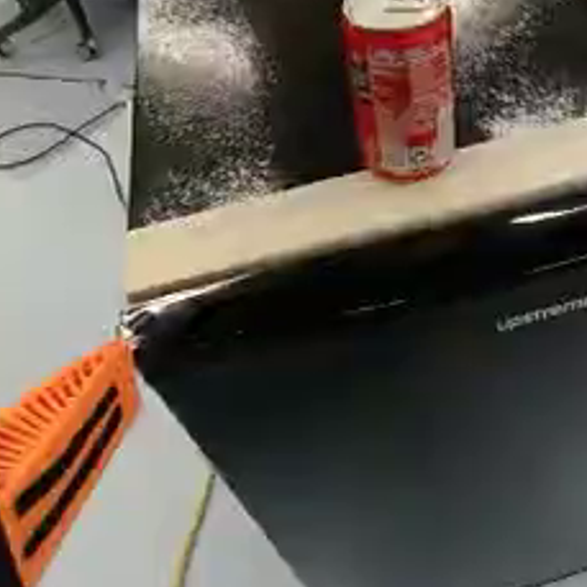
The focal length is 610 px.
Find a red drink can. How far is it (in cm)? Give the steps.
Pixel: (398, 78)
Opposite edges: (348, 81), (453, 77)
Size in the image = sqrt((453 - 348)**2 + (81 - 77)**2) = 105 px
True size ~ 5.5 cm
Depth = focal length * true size / size in the image = 610 * 5.5 / 105 = 32.0 cm
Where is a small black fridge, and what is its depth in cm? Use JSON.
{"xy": [413, 447], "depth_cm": 45.7}
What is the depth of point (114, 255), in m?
1.44
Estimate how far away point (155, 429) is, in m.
1.13
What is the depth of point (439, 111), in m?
0.34
